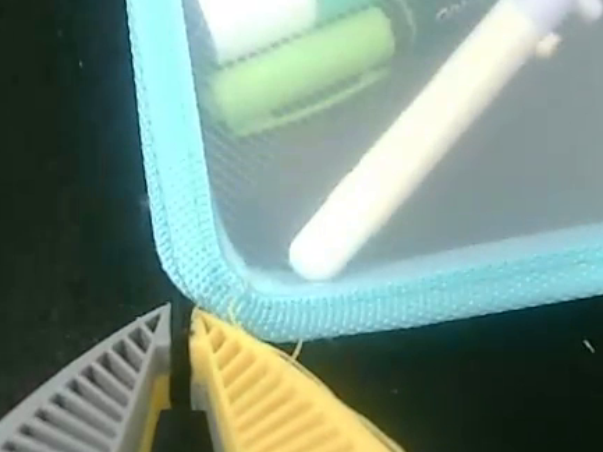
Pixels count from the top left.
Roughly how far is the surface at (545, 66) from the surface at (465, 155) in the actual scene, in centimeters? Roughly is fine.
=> 3 centimeters
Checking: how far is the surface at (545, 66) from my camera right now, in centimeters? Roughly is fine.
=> 15 centimeters
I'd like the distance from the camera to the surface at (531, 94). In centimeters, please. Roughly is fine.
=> 15 centimeters
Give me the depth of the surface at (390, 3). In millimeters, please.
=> 148 millimeters
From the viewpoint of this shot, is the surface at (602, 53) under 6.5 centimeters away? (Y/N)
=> N
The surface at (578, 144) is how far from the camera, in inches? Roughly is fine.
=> 6 inches
